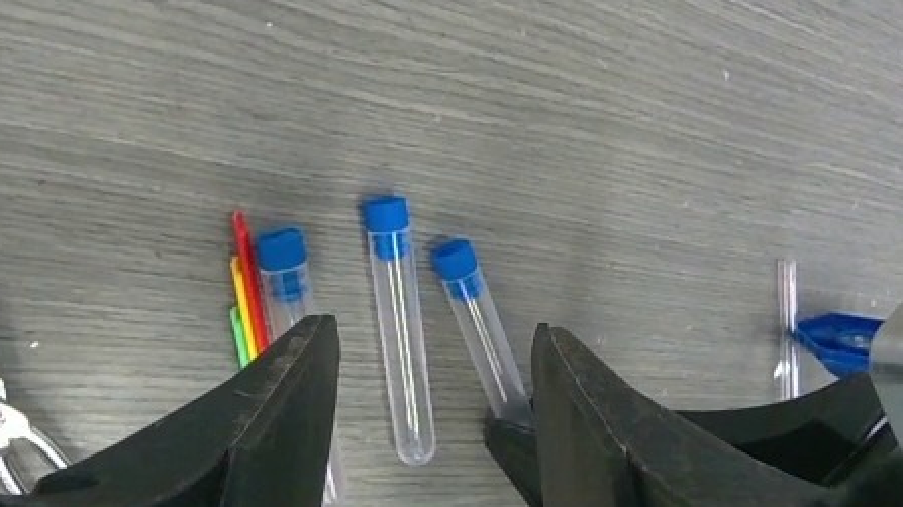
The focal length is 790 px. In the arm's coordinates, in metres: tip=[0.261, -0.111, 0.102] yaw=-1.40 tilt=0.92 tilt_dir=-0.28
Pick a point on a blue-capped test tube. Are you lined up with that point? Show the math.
Blue-capped test tube: at (386, 217)
Where the gripper would land if lowered straight down: (288, 284)
Error right in the picture ~ 0.030 m
Error up in the picture ~ 0.018 m
Picture right, in the arm's axes = (cos(yaw), sin(yaw)) = (cos(-1.40), sin(-1.40)) = (0.170, -0.985)
Picture up, in the arm's axes = (-sin(yaw), cos(yaw)) = (0.985, 0.170)
Move = error right * picture right + error up * picture up = 0.030 * (0.170, -0.985) + 0.018 * (0.985, 0.170) = (0.023, -0.026) m
Target = tip + move = (0.261, -0.111) + (0.023, -0.026) = (0.284, -0.137) m
Length of the move = sqrt(0.023**2 + (-0.026)**2) = 0.035 m
Lined up (within 0.02 m)? 0.035 >= 0.02, so no
